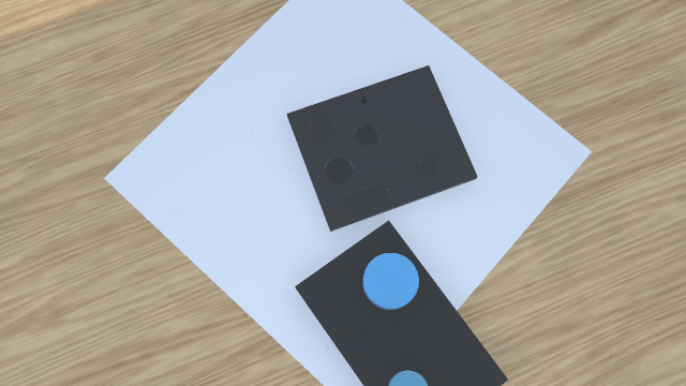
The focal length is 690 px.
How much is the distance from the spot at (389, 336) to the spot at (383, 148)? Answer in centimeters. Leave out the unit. 18.7
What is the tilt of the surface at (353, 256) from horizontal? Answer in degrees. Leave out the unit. 0
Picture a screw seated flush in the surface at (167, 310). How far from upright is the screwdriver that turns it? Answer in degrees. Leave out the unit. 0
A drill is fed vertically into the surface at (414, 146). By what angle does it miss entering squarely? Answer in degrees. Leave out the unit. 0
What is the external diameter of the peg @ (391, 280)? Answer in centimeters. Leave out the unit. 5.2
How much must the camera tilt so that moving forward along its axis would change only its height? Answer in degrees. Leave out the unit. 15
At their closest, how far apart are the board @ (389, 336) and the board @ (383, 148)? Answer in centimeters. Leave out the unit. 1.2
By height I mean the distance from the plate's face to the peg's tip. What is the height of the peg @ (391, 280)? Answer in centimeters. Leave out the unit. 1.5
